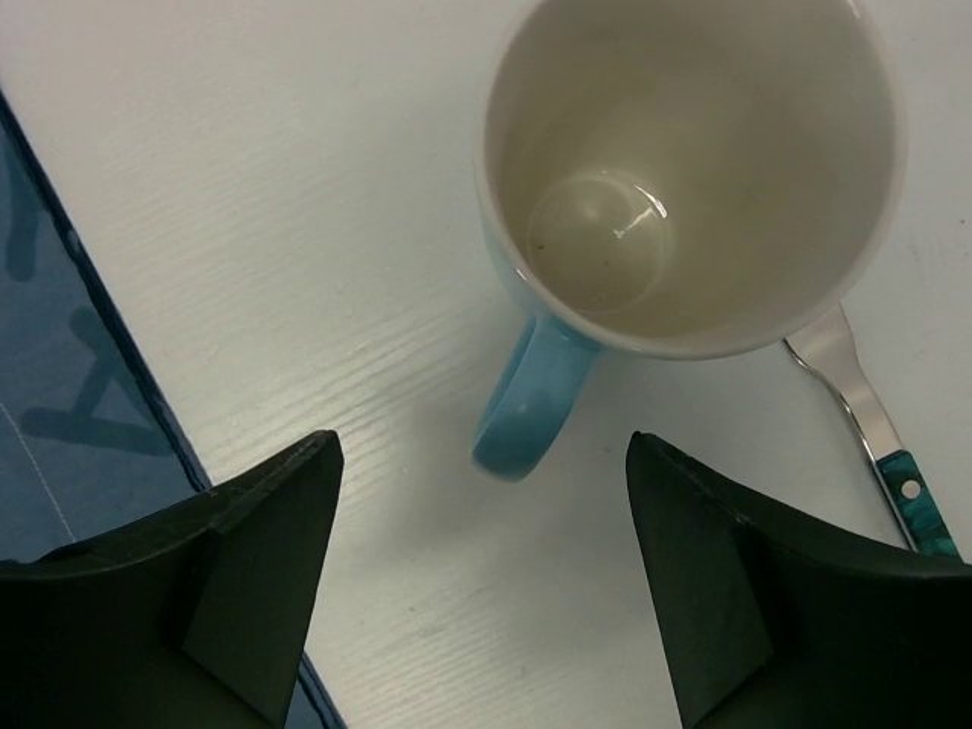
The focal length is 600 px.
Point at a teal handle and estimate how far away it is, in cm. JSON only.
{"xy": [913, 501], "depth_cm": 20.2}
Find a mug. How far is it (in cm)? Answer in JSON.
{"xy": [679, 216], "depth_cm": 19.9}
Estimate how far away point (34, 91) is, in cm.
21.8
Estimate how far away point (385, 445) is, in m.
0.213
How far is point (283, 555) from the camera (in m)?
0.110
